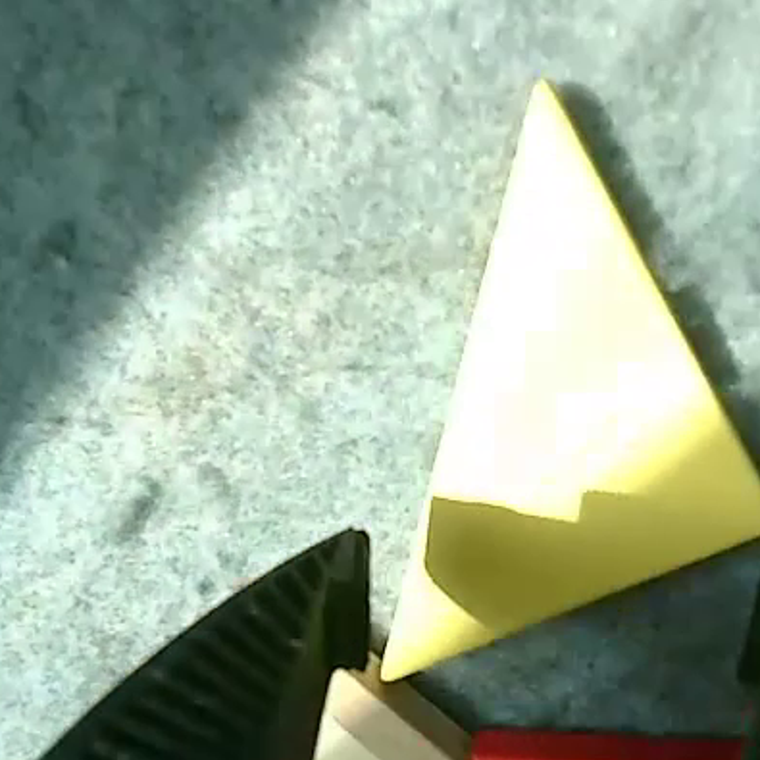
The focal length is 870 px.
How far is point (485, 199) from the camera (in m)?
0.124
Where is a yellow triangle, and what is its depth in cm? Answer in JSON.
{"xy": [576, 412], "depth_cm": 12.8}
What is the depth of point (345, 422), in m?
0.140
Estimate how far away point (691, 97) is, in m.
0.115
